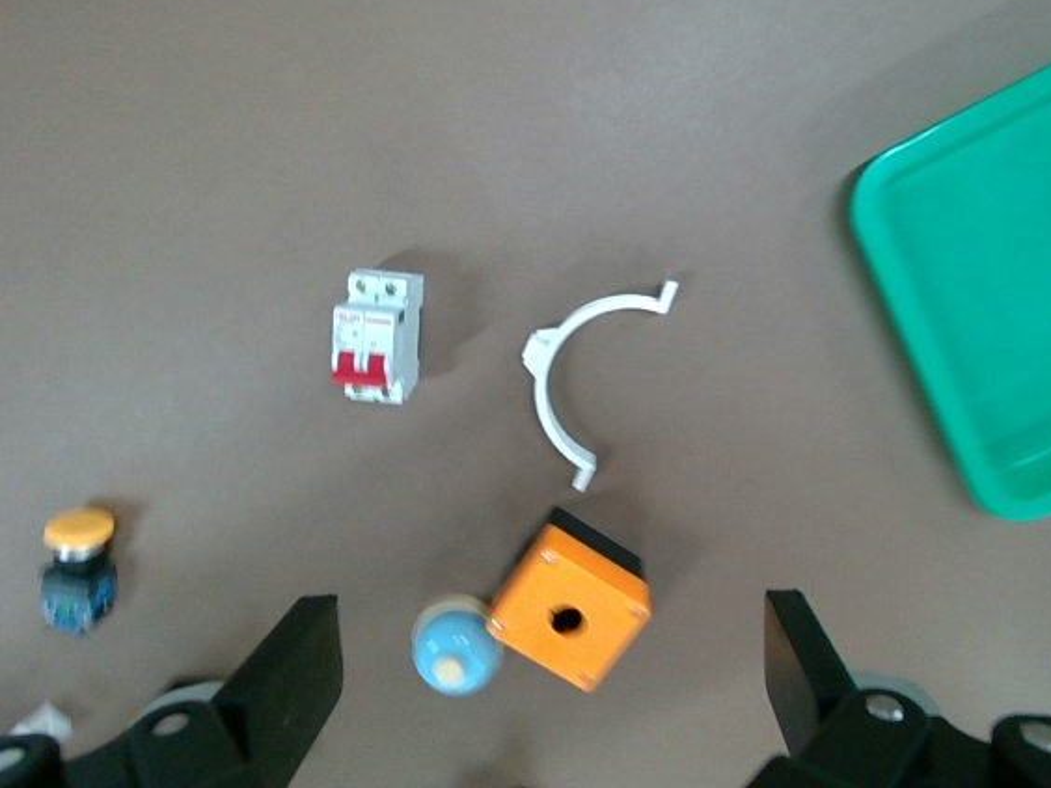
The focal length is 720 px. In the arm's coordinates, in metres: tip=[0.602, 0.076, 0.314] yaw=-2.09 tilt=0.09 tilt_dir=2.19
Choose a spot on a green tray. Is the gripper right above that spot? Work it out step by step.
Green tray: pixel (1025, 230)
Where the gripper would land: (598, 337)
Gap right in the image ≈ 0.273 m
Gap up in the image ≈ 0.070 m
Image right, in the arm's axes = (cos(yaw), sin(yaw)) = (cos(-2.09), sin(-2.09)) = (-0.496, -0.868)
Image up, in the arm's axes = (-sin(yaw), cos(yaw)) = (0.868, -0.496)
Move = gap right × image right + gap up × image up = 0.273 × (-0.496, -0.868) + 0.070 × (0.868, -0.496) = (-0.075, -0.272) m
Target = tip + move = (0.602, 0.076) + (-0.075, -0.272) = (0.527, -0.196) m
Length of the move = √((-0.075)² + (-0.272)²) = 0.282 m
Lined up (within 0.02 m)? 0.282 ≥ 0.02, so no
